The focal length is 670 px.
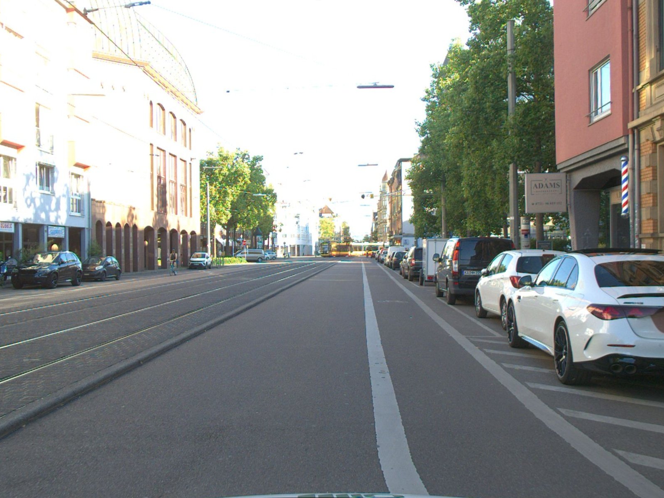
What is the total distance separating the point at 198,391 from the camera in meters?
7.18

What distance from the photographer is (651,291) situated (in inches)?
272

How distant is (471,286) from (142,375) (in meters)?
12.1

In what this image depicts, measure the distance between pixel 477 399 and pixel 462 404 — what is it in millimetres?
302

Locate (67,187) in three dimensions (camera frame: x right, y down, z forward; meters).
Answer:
(-16.08, -3.55, 40.27)

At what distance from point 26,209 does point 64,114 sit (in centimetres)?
748

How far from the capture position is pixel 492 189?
1308 inches

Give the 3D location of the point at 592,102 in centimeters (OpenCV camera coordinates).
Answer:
(766, -410, 1990)

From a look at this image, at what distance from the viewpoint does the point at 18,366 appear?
8.67m

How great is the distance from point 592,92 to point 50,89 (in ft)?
100

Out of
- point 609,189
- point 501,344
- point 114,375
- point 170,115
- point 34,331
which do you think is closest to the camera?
point 114,375

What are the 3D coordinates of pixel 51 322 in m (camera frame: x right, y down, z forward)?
(-5.89, 1.46, 13.96)

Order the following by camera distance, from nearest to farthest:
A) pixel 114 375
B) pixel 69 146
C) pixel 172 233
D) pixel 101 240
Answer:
1. pixel 114 375
2. pixel 69 146
3. pixel 101 240
4. pixel 172 233

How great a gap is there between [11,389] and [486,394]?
508 centimetres

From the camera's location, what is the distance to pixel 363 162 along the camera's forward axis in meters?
55.8

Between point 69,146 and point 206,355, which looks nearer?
point 206,355

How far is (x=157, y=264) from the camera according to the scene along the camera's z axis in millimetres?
57972

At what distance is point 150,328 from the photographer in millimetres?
12701

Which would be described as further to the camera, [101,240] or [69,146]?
[101,240]

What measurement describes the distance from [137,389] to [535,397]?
4254 millimetres

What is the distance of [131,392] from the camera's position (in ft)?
23.6

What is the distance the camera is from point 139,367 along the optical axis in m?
8.57
